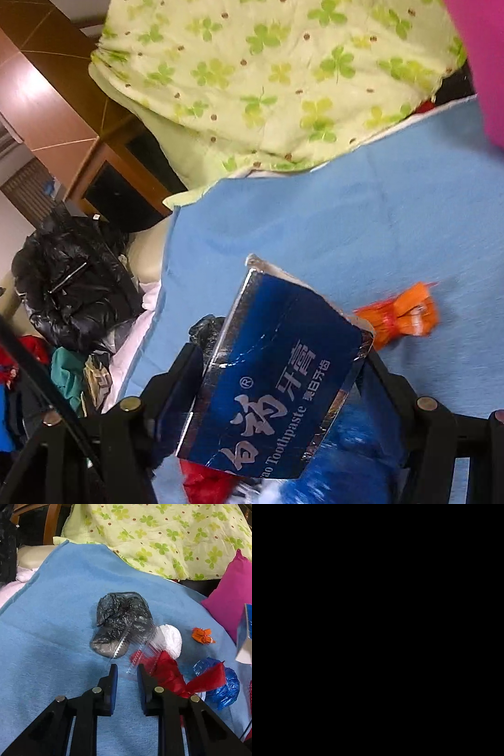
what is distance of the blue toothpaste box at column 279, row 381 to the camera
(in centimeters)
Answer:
9.6
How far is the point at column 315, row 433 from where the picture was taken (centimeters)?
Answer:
9.9
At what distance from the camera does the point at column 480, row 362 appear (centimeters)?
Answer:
14.3
